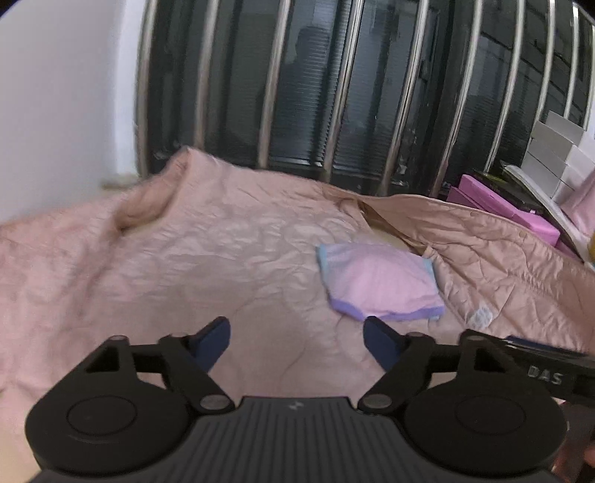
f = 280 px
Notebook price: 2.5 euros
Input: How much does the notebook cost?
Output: The notebook costs 2.5 euros.
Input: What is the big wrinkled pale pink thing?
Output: It is a quilt or padded blanket.
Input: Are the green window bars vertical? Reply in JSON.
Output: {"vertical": true, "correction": "The bars are silvery metal, not green."}
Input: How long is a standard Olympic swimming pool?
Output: A standard Olympic swimming pool is 50 metres long.
Input: depth from camera for the spot at pixel x=64, y=277
Round it.
Output: 0.24 m
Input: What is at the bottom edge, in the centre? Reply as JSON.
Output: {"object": "black robot gripper"}
